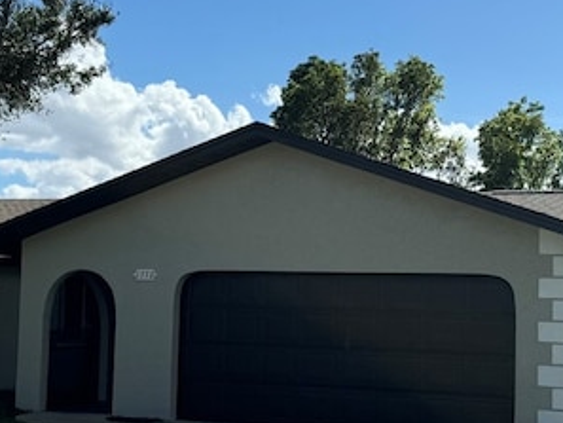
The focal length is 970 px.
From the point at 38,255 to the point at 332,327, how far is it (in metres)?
4.87

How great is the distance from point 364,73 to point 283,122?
4006mm

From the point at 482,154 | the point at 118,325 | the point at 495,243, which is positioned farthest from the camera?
the point at 482,154

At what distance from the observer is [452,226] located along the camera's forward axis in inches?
489

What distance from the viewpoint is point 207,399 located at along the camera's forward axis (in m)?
13.8

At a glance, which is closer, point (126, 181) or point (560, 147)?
point (126, 181)

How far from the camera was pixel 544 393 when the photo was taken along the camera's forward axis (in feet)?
38.5

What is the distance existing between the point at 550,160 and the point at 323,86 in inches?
418

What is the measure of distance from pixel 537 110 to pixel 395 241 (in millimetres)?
29352

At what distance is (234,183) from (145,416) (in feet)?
11.9

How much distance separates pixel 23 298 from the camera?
49.2ft

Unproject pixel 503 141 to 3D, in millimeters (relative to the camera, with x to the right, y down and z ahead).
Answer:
(8816, -2780, 38289)

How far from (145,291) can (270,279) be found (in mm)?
1937

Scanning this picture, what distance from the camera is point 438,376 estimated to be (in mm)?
12434

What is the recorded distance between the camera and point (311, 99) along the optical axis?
120 feet

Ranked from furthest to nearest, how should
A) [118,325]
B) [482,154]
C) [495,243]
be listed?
[482,154] > [118,325] > [495,243]

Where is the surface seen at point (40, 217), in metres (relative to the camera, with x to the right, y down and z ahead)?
(-3.59, 0.09, 14.47)

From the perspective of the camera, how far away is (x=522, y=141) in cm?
3937

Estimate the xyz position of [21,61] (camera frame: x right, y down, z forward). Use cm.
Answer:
(-422, -243, 1585)

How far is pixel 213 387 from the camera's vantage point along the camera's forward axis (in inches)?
544

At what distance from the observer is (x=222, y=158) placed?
13.9m

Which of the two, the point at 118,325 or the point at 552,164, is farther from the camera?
the point at 552,164

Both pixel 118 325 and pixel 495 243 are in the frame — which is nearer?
pixel 495 243
